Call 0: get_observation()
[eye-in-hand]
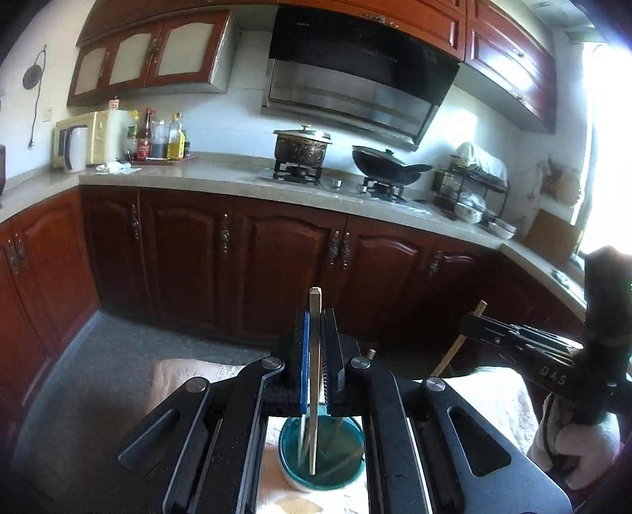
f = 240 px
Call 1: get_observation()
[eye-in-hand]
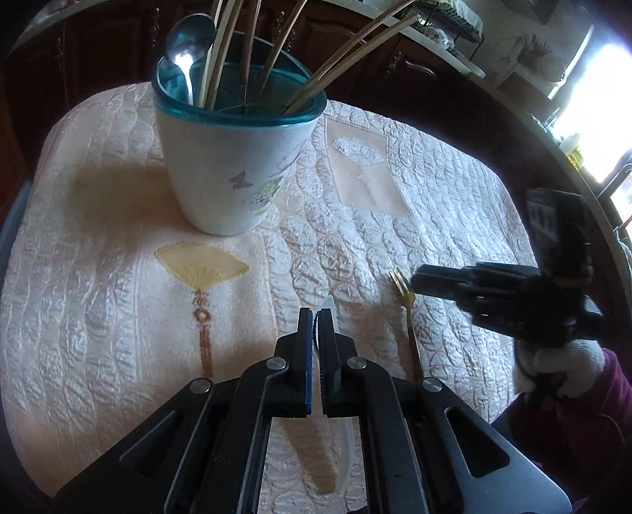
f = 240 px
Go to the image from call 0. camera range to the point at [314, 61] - 83.9 centimeters
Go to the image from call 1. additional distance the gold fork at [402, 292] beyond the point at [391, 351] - 3.5 centimeters
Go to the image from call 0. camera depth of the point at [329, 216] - 82.2 centimeters
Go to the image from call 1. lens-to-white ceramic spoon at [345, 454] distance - 12.9 centimeters
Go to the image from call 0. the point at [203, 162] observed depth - 102.0 centimeters
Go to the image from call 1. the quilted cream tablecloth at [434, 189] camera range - 34.5 centimeters
